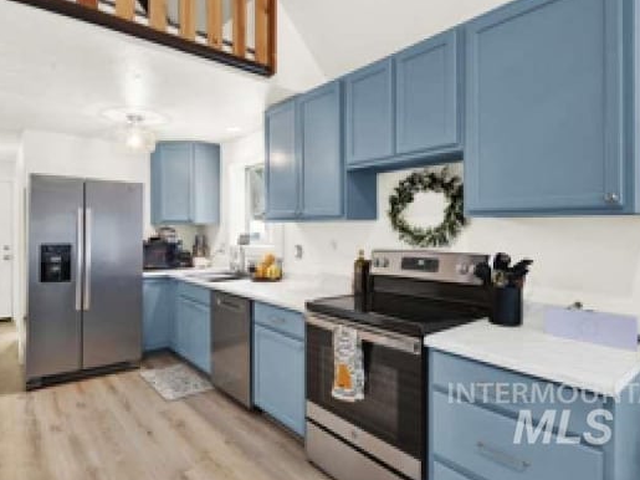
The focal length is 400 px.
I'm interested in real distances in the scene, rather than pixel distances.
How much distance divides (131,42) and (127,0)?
227 mm

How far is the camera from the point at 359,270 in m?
2.57

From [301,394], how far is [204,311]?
55.3 inches

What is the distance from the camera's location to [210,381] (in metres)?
3.43

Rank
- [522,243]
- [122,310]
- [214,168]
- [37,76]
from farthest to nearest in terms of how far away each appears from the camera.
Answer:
1. [214,168]
2. [122,310]
3. [37,76]
4. [522,243]

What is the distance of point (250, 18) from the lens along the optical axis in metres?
2.89

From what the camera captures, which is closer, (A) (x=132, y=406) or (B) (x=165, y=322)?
(A) (x=132, y=406)

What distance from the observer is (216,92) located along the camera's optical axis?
2.92 meters

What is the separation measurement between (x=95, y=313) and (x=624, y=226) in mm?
3822

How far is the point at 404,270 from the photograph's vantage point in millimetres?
2376

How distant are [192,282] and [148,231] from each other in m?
1.49

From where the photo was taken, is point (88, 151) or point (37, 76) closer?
point (37, 76)

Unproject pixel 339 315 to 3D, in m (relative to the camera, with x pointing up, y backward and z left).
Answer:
(-0.38, -2.05, -0.10)

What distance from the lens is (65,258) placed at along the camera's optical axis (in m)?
3.38

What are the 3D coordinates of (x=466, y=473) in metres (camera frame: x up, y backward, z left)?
(-0.89, -1.57, -0.55)

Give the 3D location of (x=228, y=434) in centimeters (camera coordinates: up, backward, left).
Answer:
(-128, -260, 61)

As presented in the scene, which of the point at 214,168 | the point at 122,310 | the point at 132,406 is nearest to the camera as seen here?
the point at 132,406

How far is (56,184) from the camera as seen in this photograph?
10.9 ft

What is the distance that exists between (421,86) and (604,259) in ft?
3.77

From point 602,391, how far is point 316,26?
2.56 m

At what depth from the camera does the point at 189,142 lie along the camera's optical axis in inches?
179

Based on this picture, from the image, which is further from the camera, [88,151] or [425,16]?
[88,151]

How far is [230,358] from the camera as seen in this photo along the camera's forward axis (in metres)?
3.01
